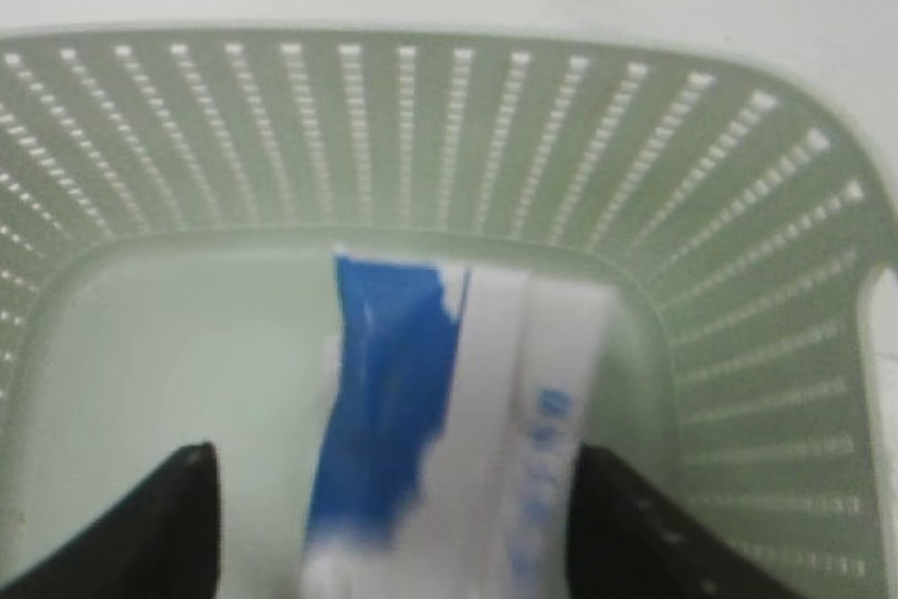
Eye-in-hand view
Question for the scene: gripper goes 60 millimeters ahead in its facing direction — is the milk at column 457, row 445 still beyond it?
yes

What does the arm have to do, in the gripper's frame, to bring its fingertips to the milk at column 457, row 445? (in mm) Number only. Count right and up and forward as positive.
19, -45, 91

